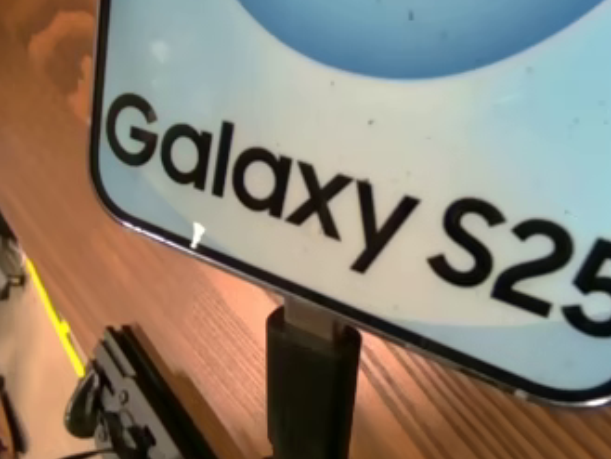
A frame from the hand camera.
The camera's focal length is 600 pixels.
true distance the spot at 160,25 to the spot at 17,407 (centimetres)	239
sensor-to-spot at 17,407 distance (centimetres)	213
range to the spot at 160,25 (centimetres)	7
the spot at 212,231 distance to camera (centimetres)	7
